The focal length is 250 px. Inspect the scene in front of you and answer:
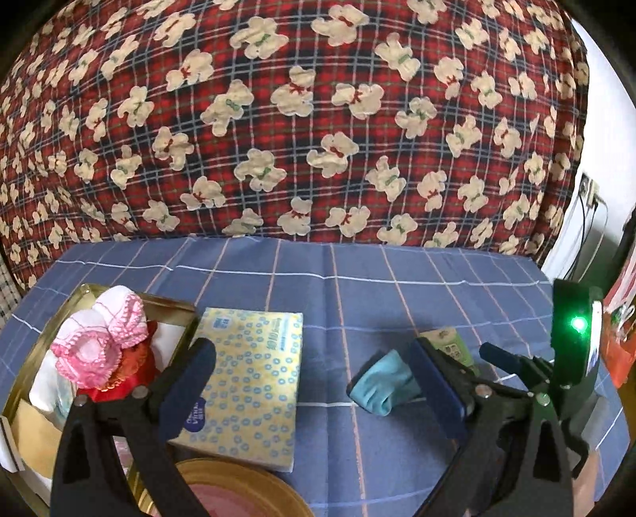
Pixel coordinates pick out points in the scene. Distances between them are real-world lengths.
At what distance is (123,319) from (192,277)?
0.584 ft

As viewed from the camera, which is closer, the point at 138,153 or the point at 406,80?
the point at 406,80

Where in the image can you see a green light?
[579,323]

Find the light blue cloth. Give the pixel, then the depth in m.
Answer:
(381,384), 0.192 m

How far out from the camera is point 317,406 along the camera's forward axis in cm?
18.9

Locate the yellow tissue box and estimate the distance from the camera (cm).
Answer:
[246, 394], 14.2 cm

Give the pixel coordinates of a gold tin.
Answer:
[71,302]

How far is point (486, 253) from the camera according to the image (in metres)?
0.434

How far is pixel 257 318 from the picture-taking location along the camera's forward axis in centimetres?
19.9

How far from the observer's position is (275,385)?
14.9 cm

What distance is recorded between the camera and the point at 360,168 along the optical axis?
1.130 feet

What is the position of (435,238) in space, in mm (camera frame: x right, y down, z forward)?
(245, -67, 431)

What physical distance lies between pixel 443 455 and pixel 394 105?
425mm

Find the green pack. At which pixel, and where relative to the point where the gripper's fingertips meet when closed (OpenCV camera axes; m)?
(451, 348), offset (0.143, 0.043, 0.078)

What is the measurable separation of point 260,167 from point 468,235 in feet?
1.370

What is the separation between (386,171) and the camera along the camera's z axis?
351 millimetres

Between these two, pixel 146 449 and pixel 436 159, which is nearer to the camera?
pixel 146 449

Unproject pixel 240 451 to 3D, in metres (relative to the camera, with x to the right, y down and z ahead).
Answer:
(-0.042, 0.107, 0.111)

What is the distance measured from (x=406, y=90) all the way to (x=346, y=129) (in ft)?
0.381

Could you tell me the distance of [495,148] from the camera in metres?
0.307

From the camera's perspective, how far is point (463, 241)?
43.4 cm

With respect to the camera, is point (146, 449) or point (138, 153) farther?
point (138, 153)
